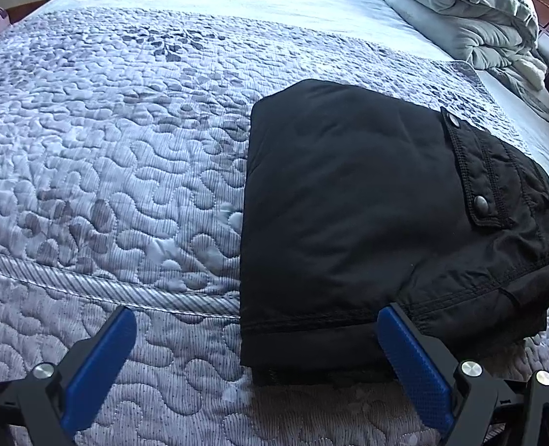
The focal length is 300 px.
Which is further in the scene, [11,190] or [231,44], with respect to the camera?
[231,44]

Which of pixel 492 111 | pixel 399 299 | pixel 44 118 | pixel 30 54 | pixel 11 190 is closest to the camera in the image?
pixel 399 299

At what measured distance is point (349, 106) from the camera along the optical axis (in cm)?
22.7

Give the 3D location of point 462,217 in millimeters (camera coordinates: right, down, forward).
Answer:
(147, -4, 204)

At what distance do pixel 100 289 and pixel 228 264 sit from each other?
97 millimetres

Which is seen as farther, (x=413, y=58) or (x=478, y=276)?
(x=413, y=58)

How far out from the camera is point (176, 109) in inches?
12.00

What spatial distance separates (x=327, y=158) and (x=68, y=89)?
33.4 cm

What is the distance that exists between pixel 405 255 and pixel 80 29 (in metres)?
0.636

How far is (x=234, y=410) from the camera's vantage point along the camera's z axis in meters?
0.163

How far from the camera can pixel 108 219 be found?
0.695 ft

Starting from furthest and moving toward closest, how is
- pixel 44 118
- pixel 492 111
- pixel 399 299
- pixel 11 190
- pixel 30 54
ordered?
pixel 492 111, pixel 30 54, pixel 44 118, pixel 11 190, pixel 399 299

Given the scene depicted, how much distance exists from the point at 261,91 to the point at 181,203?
0.210 m

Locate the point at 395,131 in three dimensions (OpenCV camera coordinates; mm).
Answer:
(96, -72, 220)

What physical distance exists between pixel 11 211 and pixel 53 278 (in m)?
0.083

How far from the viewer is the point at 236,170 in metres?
0.273

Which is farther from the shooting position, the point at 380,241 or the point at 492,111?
the point at 492,111

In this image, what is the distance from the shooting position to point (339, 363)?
0.146 meters

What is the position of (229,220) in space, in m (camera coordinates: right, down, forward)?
(-0.036, -0.002, 0.241)

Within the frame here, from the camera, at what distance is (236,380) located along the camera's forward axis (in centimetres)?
17.6

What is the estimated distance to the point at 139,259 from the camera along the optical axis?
0.670 feet

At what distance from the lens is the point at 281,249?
177 millimetres

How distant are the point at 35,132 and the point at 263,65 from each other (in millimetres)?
335
